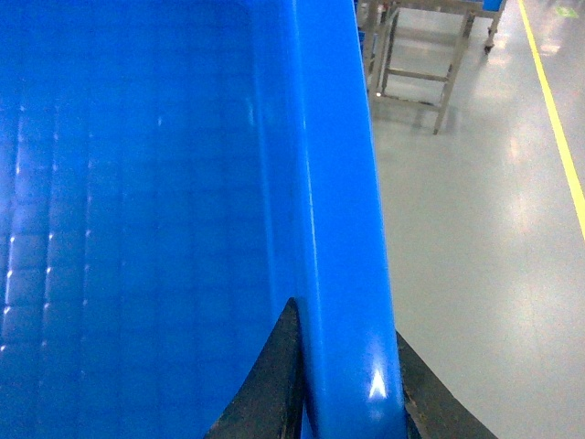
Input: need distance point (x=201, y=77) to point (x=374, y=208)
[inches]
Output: 8.1 in
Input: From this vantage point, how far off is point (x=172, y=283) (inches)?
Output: 8.3 in
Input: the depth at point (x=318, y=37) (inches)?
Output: 3.2 in
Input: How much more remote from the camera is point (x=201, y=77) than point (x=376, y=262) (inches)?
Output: 6.5 in
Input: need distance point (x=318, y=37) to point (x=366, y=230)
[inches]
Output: 1.8 in
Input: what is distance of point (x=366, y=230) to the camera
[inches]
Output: 2.8 in
